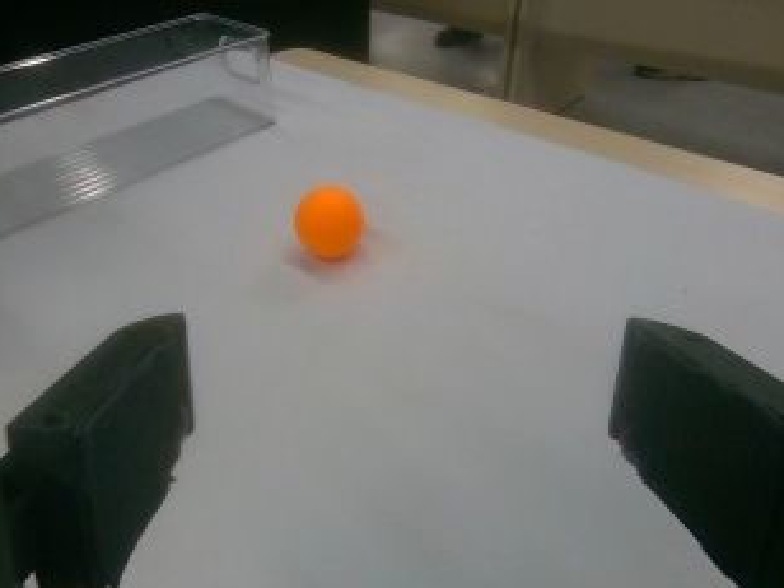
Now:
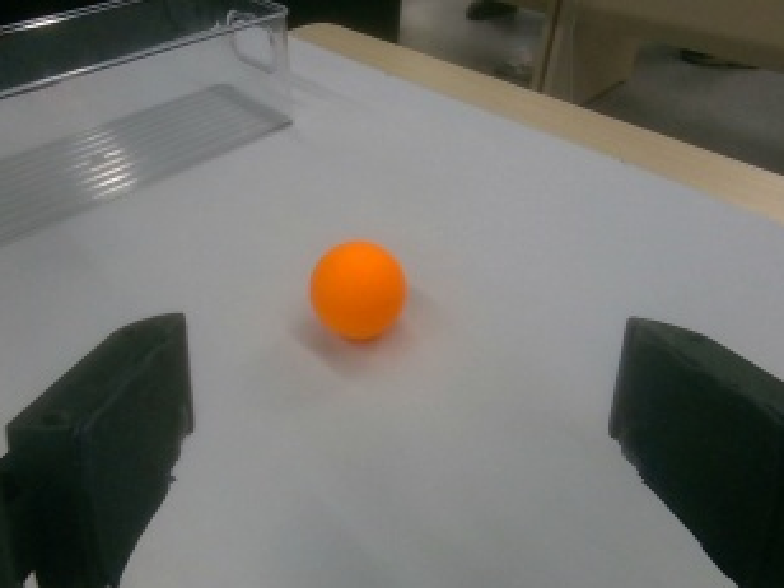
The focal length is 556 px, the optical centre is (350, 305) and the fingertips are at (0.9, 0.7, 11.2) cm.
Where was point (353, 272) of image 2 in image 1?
[325, 205]
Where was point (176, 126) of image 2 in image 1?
[184, 126]
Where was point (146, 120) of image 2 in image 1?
[162, 121]
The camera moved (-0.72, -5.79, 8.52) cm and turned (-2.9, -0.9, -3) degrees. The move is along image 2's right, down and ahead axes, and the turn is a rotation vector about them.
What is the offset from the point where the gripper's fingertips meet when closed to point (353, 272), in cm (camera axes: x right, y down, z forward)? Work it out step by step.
Match in image 1: (325, 205)
Lens distortion: small
With the camera's turn undone = (325, 205) rotated by (2.9, 0.9, 3) degrees = (340, 175)
Disparity in y = 175 - 272 = -97 px
Pixels from centre = 175 - 305 = -130 px
Depth = (focal length * move down - pixels from centre * move ahead) / disparity = (556 * (-5.79) - (-130) * 8.52) / (-97) = (-3219.24 - (-1107.6)) / (-97) = -2111.64 / (-97) = 21.8 cm
Right of the camera = (x - centre x) * depth / focal length = (353 - 350) * 21.8 / 556 = 0.1 cm
Down from the camera = (y - centre y) * depth / focal length = (272 - 305) * 21.8 / 556 = -1.3 cm
From the fingertips = (right, down, depth) - fingertips = (0.1, -1.3, 21.8) - (0.9, 0.7, 11.2) = (-0.8, -2.0, 10.6) cm
Would the fingertips close on that exact spot? no
